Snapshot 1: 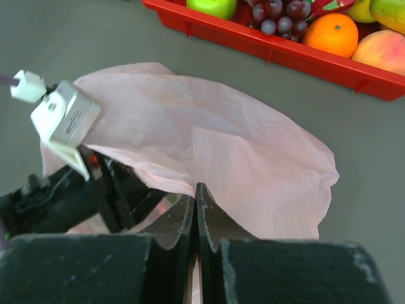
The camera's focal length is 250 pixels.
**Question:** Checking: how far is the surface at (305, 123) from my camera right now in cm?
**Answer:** 39.1 cm.

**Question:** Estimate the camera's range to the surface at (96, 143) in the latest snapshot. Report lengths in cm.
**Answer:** 24.6 cm.

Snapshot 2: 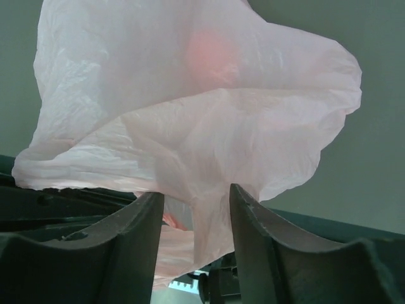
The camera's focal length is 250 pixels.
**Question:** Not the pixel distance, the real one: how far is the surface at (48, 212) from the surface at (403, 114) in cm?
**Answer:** 41.6 cm.

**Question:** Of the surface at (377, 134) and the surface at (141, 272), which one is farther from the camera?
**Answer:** The surface at (377, 134).

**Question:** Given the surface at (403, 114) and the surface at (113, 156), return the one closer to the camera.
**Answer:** The surface at (113, 156).

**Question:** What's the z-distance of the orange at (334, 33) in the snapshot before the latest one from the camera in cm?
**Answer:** 34.0 cm.

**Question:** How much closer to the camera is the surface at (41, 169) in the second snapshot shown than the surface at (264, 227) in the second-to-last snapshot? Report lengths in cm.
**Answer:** 15.9 cm.

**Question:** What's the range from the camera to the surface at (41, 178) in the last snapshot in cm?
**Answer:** 16.2 cm.

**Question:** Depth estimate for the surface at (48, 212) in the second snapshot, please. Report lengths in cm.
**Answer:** 16.6 cm.

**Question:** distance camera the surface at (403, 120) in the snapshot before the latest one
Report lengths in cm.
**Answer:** 38.0 cm.

